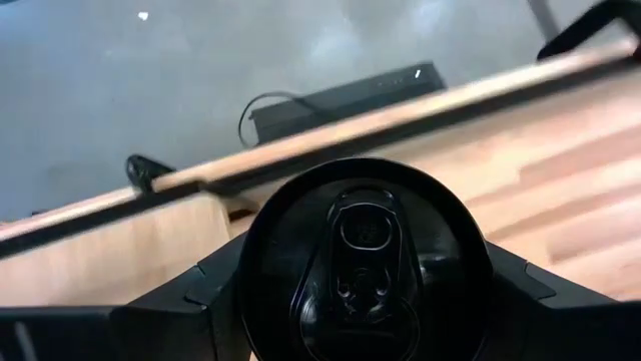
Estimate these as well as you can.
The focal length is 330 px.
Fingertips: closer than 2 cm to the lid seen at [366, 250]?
no

